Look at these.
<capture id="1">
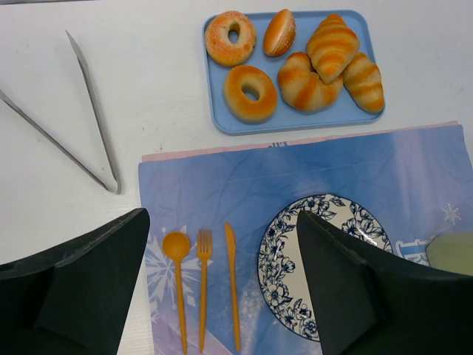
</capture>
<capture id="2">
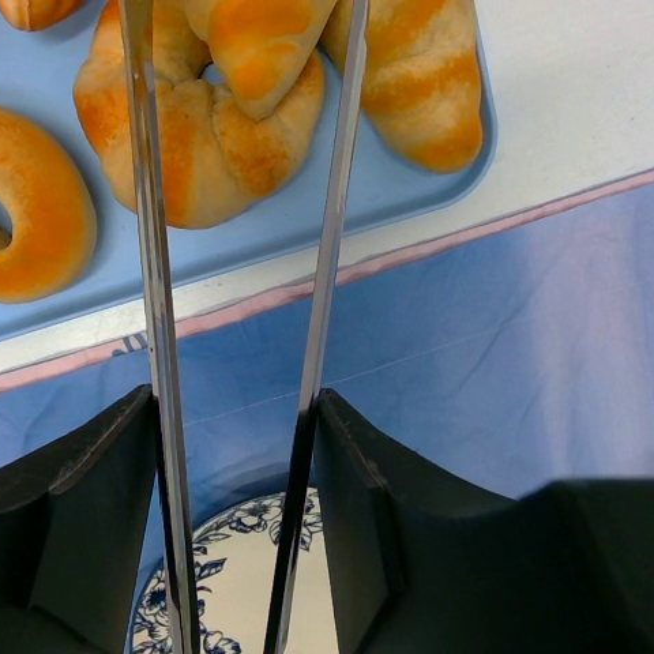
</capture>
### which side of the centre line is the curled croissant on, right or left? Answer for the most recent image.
Left.

